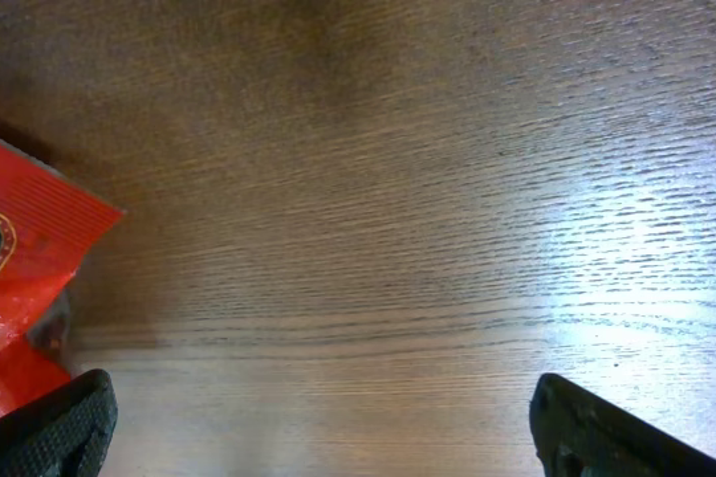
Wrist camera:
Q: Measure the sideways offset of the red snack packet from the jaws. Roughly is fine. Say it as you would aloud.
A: left four inches
